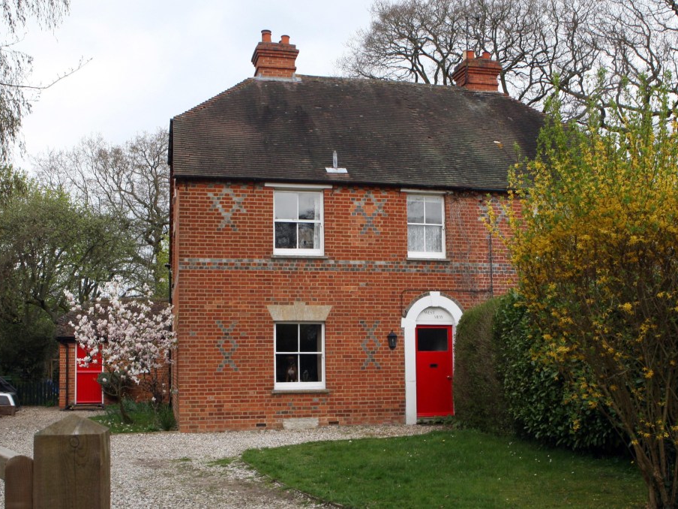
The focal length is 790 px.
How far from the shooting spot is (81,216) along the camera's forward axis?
32.4 meters

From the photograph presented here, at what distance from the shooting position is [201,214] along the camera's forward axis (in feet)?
55.7

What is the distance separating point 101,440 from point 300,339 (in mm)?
14962

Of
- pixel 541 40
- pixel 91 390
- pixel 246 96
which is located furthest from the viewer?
pixel 541 40

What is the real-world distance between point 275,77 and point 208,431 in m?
9.48

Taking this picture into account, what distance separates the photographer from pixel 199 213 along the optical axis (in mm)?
16991

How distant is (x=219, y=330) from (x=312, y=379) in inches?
92.8

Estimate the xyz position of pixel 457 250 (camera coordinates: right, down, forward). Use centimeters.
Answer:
(277, -10, 1838)

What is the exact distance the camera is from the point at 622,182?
23.3ft

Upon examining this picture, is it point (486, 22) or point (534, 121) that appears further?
point (486, 22)

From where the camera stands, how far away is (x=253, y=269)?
1723 centimetres

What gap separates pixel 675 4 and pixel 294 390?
668 inches

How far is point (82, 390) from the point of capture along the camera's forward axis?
24.8 metres

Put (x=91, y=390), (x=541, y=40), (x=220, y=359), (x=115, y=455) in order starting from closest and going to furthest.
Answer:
(x=115, y=455) < (x=220, y=359) < (x=91, y=390) < (x=541, y=40)

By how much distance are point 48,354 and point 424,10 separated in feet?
67.7

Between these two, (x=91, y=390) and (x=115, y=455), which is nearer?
(x=115, y=455)

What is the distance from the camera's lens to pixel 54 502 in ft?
8.71

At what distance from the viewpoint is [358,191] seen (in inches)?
706

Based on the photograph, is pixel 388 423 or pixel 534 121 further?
pixel 534 121

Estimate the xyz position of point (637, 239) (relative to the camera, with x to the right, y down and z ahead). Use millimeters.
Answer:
(2577, -126, 6828)

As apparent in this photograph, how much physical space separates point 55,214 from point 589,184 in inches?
1096

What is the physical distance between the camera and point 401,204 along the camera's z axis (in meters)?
18.2

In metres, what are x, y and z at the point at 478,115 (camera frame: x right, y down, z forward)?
(3.77, -3.77, 21.39)
